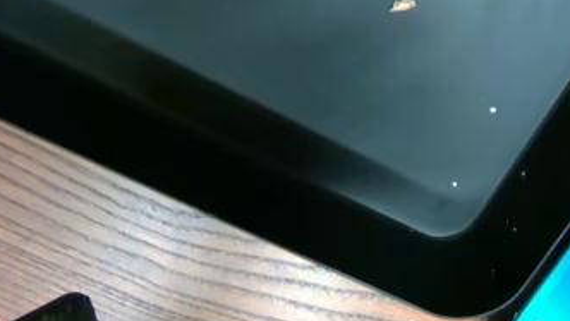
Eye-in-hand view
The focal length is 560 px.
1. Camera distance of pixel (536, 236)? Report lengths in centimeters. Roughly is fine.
The distance between the lens and pixel (536, 236) is 19 cm.
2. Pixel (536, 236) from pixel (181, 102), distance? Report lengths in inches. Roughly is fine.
Going straight from pixel (536, 236) to pixel (181, 102) covers 6 in.
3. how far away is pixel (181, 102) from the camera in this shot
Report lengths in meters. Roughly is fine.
Pixel (181, 102) is at a depth of 0.22 m.
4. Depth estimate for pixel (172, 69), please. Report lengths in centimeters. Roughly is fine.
From the lens, pixel (172, 69) is about 22 cm away.
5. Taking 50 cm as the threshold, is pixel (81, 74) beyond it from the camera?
No.
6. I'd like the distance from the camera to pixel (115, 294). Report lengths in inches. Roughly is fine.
From the lens, pixel (115, 294) is about 10 in away.
